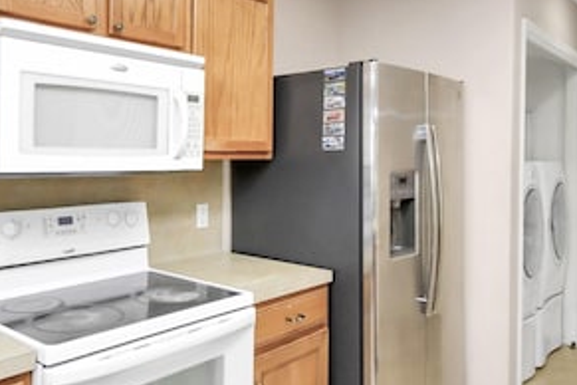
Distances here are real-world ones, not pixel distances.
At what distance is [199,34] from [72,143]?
0.74 metres

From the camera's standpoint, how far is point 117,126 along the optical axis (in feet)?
6.00

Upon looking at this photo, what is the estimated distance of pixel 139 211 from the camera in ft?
7.48

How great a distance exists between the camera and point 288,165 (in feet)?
8.58

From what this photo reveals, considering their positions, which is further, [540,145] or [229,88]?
[540,145]

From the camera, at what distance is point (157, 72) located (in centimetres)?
192

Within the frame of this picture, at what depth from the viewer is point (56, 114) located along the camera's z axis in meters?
1.64

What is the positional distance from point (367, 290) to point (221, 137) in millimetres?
871

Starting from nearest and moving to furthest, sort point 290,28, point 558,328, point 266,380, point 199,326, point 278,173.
point 199,326 → point 266,380 → point 278,173 → point 290,28 → point 558,328

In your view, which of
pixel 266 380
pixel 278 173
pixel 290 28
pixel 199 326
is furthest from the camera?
pixel 290 28

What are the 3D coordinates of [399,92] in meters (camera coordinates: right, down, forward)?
(0.46, -0.43, 2.46)

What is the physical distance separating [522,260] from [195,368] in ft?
7.49

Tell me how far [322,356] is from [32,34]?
5.57ft

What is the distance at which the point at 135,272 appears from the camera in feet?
7.46

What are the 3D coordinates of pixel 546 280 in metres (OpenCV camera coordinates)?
(1.71, 0.58, 4.10)

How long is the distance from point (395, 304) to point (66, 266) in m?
1.36

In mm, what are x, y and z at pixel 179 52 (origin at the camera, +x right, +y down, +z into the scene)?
(-411, -523, 2055)

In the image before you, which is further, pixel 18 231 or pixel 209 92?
pixel 209 92

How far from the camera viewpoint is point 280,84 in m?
2.64

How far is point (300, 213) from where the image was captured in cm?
260

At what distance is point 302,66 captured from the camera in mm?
3339

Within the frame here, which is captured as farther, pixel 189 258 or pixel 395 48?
pixel 395 48

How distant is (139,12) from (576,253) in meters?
3.88
